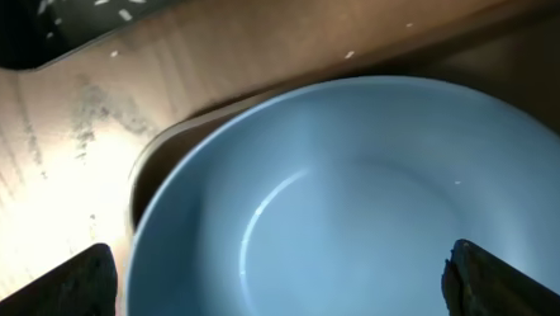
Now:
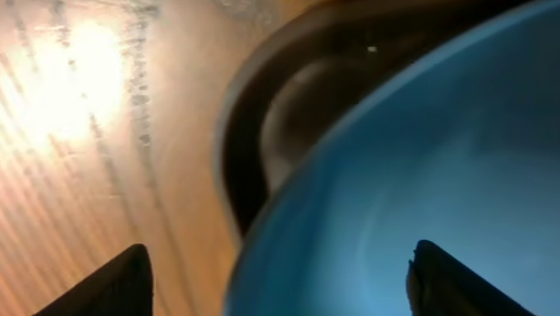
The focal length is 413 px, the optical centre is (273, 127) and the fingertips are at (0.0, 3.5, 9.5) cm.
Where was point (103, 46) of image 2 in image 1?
[61, 160]
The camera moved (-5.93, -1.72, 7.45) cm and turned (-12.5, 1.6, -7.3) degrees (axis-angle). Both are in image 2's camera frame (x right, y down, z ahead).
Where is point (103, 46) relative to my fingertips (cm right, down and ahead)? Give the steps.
In image 1: (61, 160)
Lens distortion: small
Corrected for the turn = (61, 160) rotated by (12.5, -1.6, 7.3) degrees = (46, 41)
Disparity in x = 46 - 103 = -57 px
Pixels from centre = 46 - 273 = -227 px
Depth = (focal length * move right - pixels from centre * move ahead) / disparity = (413 * (-5.93) - (-227) * 7.45) / (-57) = (-2449.09 - (-1691.15)) / (-57) = -757.94 / (-57) = 13.3 cm
Right of the camera = (x - centre x) * depth / focal length = (103 - 273) * 13.3 / 413 = -5.5 cm
Down from the camera = (y - centre y) * depth / focal length = (46 - 127) * 13.3 / 413 = -2.6 cm
From the fingertips = (right, down, depth) - fingertips = (-5.5, -2.6, 13.3) - (0.0, 3.5, 9.5) = (-5.5, -6.1, 3.8) cm
Would closing now pinch that exact spot? no
